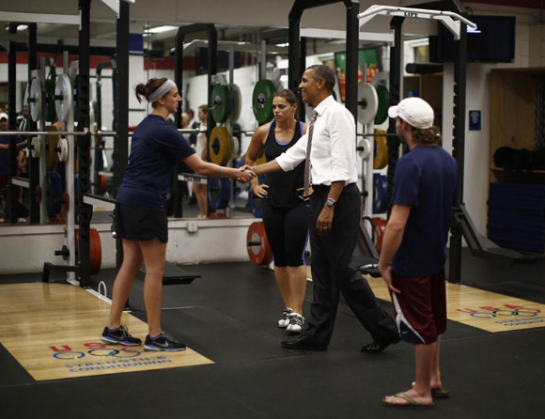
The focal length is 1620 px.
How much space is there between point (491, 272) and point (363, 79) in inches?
103

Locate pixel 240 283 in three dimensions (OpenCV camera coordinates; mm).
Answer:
(-277, 630, 13813)

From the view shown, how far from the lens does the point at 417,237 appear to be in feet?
22.4

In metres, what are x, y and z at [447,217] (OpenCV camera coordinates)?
(0.76, 0.03, 6.97)

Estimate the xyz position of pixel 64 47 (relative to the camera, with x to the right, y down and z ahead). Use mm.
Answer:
(-1895, -1476, 14724)

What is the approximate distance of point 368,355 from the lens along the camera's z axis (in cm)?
901

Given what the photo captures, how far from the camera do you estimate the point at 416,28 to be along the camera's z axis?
17.6 metres

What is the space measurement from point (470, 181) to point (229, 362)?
10.1 m

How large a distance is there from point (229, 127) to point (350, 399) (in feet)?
29.0

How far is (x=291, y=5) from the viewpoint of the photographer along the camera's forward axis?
16.4 metres

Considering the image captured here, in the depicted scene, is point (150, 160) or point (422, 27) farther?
point (422, 27)

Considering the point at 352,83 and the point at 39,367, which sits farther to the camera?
the point at 352,83

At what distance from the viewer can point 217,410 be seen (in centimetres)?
710

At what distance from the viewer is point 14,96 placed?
1474cm

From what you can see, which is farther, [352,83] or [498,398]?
[352,83]

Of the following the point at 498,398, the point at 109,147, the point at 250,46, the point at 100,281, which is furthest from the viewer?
the point at 109,147

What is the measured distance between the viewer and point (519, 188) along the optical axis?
17.9 m

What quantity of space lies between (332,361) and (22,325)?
8.19 feet

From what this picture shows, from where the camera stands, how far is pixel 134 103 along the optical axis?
16222mm

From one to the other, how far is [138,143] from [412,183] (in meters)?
2.41

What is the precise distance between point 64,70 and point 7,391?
6615 millimetres

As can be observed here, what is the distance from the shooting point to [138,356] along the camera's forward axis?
8.89 meters

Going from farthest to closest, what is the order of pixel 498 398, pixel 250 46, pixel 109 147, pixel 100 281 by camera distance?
pixel 109 147, pixel 250 46, pixel 100 281, pixel 498 398
